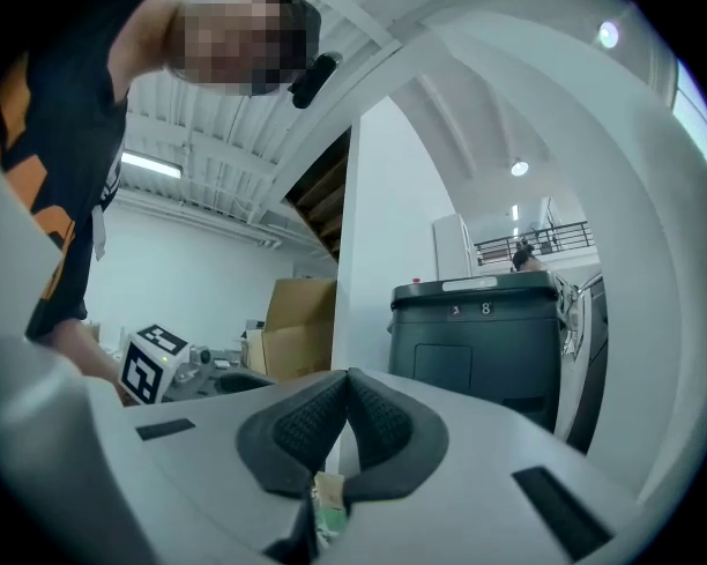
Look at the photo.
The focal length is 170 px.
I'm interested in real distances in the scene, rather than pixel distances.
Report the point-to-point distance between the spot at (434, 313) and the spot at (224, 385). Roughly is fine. About 0.5 m.
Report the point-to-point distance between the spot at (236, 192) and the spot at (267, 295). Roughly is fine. About 1.8 m.
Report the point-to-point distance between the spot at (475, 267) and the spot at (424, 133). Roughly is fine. About 2.6 m.
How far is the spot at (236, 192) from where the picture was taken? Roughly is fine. About 2.1 m.
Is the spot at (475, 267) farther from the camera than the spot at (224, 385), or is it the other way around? The spot at (475, 267).
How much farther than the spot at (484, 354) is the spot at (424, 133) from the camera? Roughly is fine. About 2.1 m.
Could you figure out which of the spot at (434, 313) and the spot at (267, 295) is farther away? The spot at (267, 295).
